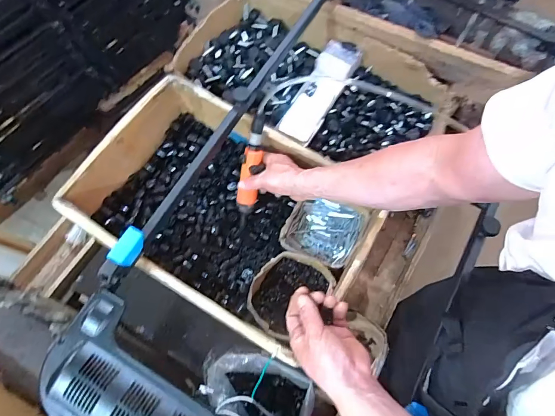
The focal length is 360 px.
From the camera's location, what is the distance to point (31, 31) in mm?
1212

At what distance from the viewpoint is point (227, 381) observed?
1.895 ft

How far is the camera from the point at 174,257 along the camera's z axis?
77.0cm

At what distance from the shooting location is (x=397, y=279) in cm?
83.2

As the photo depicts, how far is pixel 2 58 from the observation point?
1235 mm

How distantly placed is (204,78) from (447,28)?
0.56 meters

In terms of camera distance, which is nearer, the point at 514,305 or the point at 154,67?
the point at 514,305

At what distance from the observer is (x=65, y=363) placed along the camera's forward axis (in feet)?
1.69

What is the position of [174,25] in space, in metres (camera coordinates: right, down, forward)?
(-0.468, -0.832, 1.658)

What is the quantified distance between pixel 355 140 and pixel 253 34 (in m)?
0.38

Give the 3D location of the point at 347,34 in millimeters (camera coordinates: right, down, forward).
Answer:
(159, -393, 827)

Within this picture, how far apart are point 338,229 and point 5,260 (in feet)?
3.37

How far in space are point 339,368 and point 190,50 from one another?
982 mm

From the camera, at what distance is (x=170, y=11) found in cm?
159.1

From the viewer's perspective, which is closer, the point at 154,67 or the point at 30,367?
the point at 30,367

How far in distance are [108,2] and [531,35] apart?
1.51 metres

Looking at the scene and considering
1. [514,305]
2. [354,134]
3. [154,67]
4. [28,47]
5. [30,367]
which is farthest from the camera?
[154,67]

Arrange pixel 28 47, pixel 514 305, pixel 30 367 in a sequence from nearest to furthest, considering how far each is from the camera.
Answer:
pixel 514 305 → pixel 30 367 → pixel 28 47

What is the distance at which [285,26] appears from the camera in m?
0.92

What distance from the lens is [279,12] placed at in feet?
2.96

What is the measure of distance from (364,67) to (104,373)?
32.13 inches

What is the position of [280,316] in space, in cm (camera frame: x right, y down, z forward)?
(0.7, 21.9, 73.9)

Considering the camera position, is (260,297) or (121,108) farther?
(121,108)
